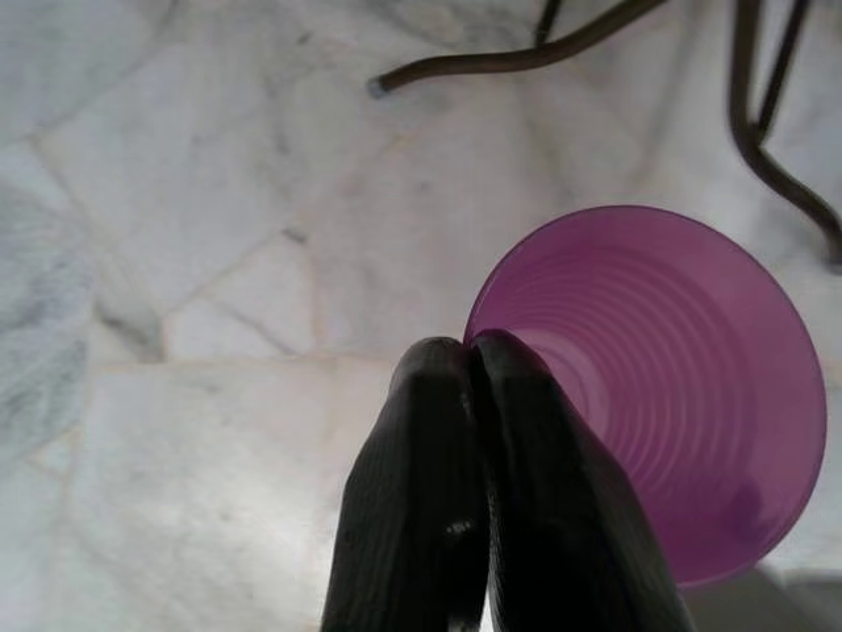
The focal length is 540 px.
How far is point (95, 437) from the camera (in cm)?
66.1
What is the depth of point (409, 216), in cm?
69.9
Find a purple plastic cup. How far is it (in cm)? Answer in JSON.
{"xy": [679, 349], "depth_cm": 14.0}
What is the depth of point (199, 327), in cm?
67.7
